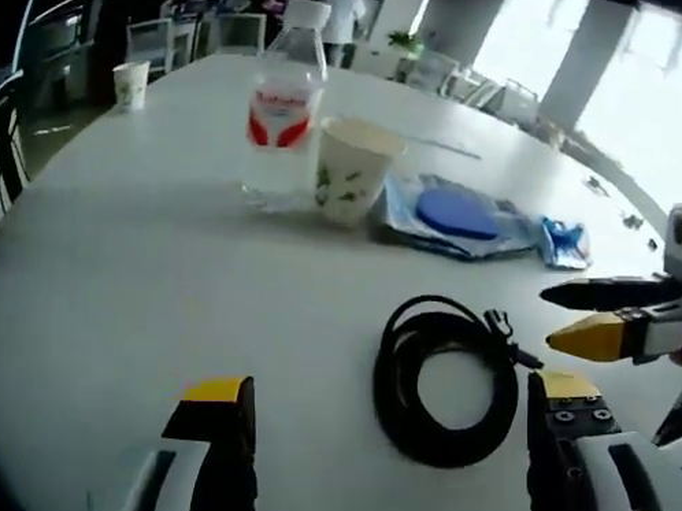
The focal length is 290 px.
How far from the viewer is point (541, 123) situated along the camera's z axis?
171.2 centimetres

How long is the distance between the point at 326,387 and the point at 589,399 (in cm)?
13.5

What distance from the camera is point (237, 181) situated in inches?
10.86

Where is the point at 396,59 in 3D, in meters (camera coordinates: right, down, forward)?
(0.530, -2.151, 2.620)

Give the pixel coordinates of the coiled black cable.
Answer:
(444, 384)

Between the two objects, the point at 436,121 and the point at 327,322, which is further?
the point at 436,121

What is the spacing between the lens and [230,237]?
222 mm

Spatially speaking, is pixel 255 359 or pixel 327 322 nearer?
pixel 255 359

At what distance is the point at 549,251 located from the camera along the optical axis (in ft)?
0.969

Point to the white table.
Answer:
(122, 288)

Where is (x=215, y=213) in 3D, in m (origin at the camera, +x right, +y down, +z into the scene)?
(-0.111, -0.037, 0.238)

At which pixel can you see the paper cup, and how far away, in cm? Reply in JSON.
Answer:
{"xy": [352, 167], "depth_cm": 21.0}

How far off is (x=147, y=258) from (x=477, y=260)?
299mm

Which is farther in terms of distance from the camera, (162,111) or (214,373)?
(162,111)

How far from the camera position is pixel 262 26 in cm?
164.4

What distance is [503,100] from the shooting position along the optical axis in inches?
70.88

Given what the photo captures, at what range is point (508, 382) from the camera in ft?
0.543

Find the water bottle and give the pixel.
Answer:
(284, 110)

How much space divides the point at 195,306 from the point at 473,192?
0.347 meters

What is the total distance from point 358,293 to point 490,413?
0.420ft

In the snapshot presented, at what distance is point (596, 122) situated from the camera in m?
1.623
